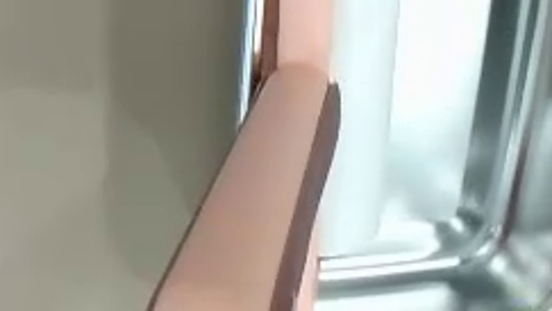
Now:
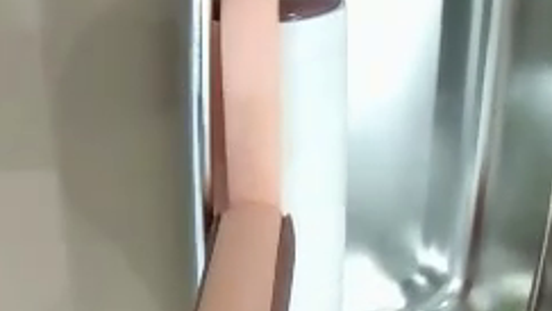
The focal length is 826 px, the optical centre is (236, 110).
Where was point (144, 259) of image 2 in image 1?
[181, 160]
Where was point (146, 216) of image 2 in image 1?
[188, 114]
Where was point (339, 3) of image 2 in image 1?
out of view
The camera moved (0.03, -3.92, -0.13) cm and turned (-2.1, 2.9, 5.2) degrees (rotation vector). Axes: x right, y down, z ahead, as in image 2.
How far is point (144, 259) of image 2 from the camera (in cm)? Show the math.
In image 1: (181, 160)
Lens distortion: small
With the camera's turn undone = (181, 160) rotated by (2.1, -2.9, -5.2) degrees = (142, 137)
Shift in y = 137 - 259 = -122 px
Pixels from centre = 137 - 110 = 27 px
Depth = (focal length · move down - pixels from centre · move ahead) / shift = (826 · (-3.92) - 27 · (-0.13)) / (-122) = (-3237.92 - (-3.51)) / (-122) = -3234.41 / (-122) = 26.5 cm
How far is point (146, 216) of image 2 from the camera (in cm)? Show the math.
In image 1: (188, 114)
Lens distortion: small
With the camera's turn undone = (188, 114) rotated by (2.1, -2.9, -5.2) degrees = (145, 90)
Shift in y = 90 - 216 = -126 px
Pixels from centre = 90 - 110 = -20 px
Depth = (focal length · move down - pixels from centre · move ahead) / shift = (826 · (-3.92) - (-20) · (-0.13)) / (-126) = (-3237.92 - 2.6) / (-126) = -3240.52 / (-126) = 25.7 cm
